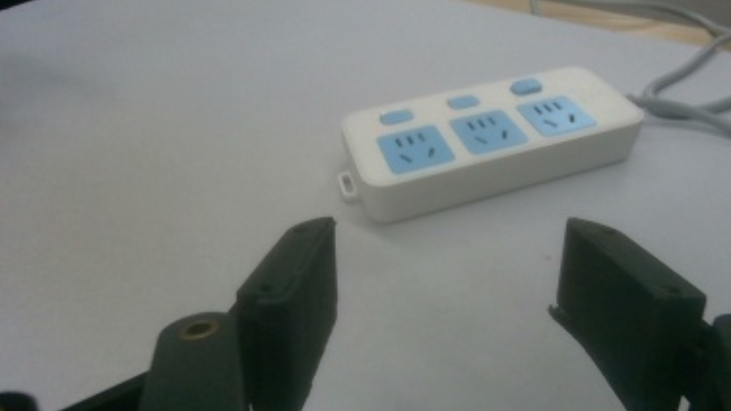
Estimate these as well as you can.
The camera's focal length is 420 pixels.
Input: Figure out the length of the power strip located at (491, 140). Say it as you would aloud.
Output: One hundred seventy-six millimetres.
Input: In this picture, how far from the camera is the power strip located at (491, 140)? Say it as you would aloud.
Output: Two hundred twenty-five millimetres.
